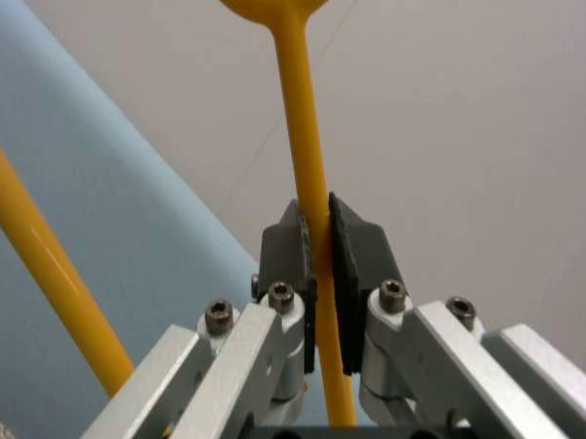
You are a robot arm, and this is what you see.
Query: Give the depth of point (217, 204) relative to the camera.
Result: about 64.5 centimeters
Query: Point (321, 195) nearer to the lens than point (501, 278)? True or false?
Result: true
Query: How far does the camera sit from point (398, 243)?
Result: about 57.8 centimeters
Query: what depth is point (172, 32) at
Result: about 64.3 centimeters
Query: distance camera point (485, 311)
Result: about 57.1 centimeters
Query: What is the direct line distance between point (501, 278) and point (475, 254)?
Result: about 5.3 centimeters
